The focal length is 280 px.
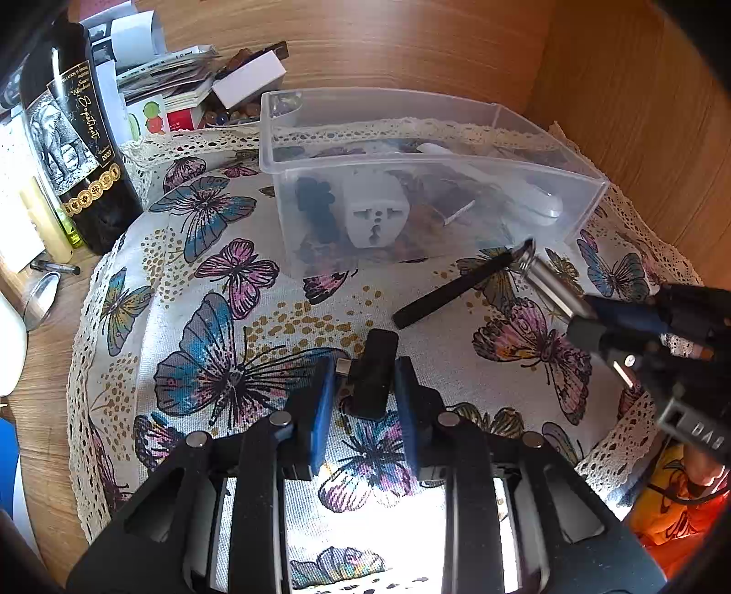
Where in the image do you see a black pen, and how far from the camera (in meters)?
[450,293], 0.150 meters

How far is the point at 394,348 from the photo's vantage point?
0.414ft

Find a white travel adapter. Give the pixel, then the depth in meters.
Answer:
[373, 215], 0.131 meters

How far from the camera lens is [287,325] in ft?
0.441

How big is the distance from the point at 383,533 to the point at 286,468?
57 mm

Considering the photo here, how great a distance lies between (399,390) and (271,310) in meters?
0.078

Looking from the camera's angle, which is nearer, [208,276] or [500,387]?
[500,387]

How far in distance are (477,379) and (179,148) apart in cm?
29.8

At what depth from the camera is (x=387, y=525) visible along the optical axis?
8.2cm

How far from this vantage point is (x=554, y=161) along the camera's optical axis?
198 mm

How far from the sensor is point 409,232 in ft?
0.492

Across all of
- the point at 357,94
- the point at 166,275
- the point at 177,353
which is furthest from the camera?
the point at 357,94

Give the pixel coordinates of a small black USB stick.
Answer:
(373,373)

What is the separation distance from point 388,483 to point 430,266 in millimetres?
122

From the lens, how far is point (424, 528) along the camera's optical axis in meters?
0.081

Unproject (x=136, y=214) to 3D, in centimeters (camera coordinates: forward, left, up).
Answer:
(18.0, 20.5, 7.2)

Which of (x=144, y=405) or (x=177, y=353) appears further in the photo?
(x=177, y=353)

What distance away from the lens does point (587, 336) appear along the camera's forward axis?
0.104m

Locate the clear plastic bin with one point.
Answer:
(590, 192)

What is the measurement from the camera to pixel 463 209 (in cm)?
14.5

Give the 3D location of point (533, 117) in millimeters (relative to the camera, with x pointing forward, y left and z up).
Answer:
(362, -304, 321)

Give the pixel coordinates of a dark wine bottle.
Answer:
(73,151)
